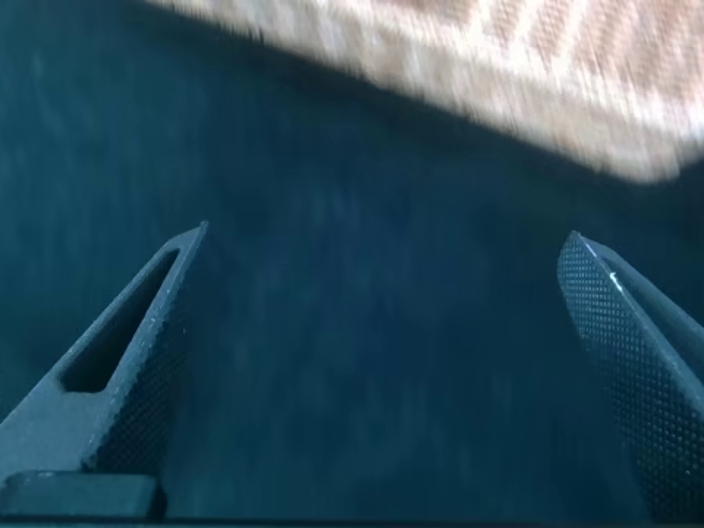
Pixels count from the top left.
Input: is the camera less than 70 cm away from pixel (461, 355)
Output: yes
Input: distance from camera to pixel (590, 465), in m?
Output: Approximately 0.271 m.
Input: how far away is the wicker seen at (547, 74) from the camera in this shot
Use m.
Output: Estimated at 0.232 m.
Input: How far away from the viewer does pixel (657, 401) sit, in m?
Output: About 0.086 m from the camera.
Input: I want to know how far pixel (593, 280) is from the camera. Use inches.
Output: Pixel (593, 280) sits about 4.4 in away.
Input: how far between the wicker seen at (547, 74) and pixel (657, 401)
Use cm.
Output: Somewhere around 19.2 cm.
